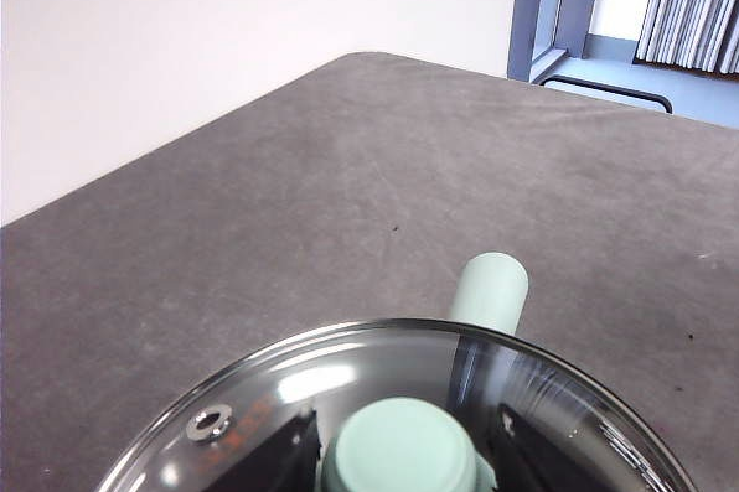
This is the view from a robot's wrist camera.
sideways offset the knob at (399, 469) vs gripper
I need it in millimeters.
Left by 2 mm.

